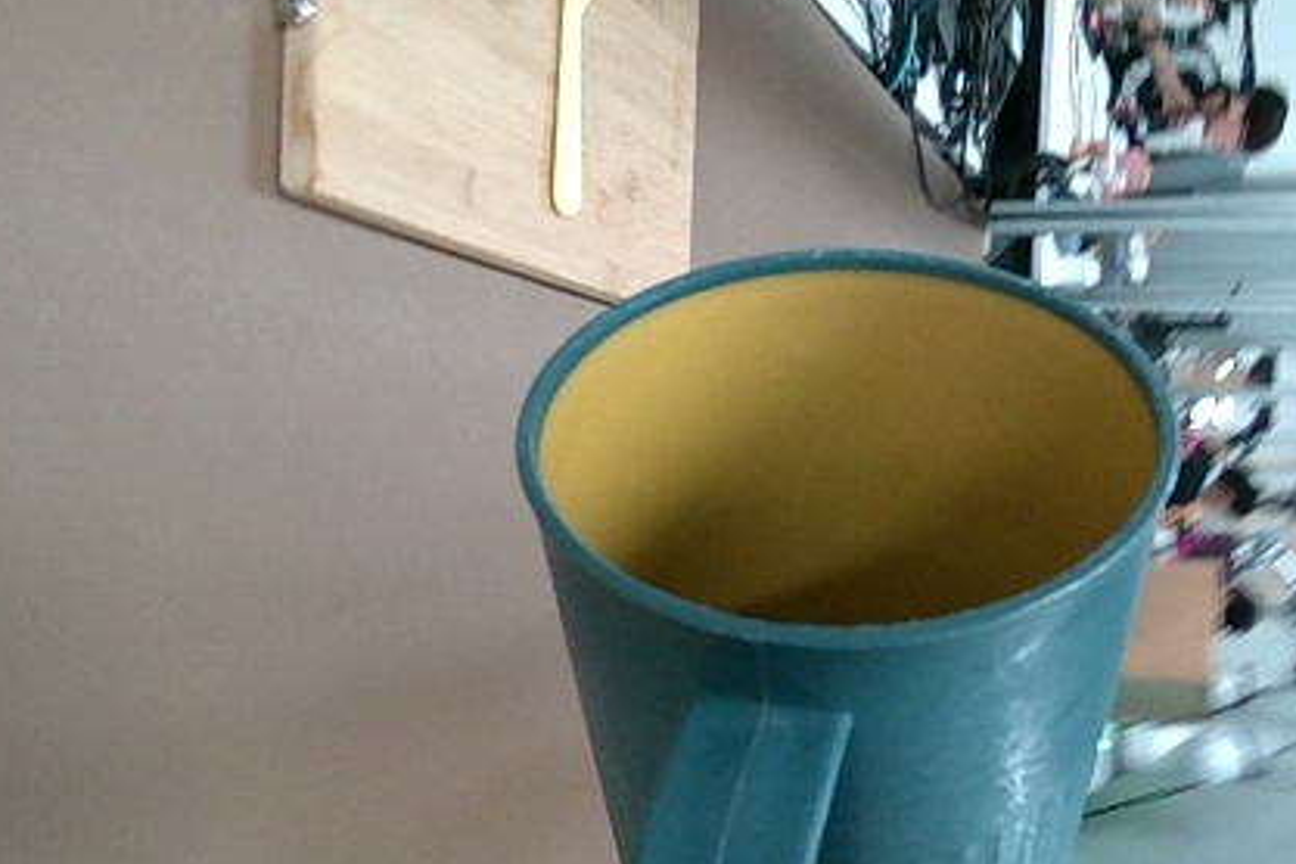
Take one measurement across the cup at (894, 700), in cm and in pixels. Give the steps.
True span ~ 6.5 cm
Edges: (599, 764), (1119, 653)
Apparent span = sqrt((1119 - 599)**2 + (764 - 653)**2) = 532 px
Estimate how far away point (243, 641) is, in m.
0.45
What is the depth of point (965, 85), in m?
1.47
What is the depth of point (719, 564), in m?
0.19
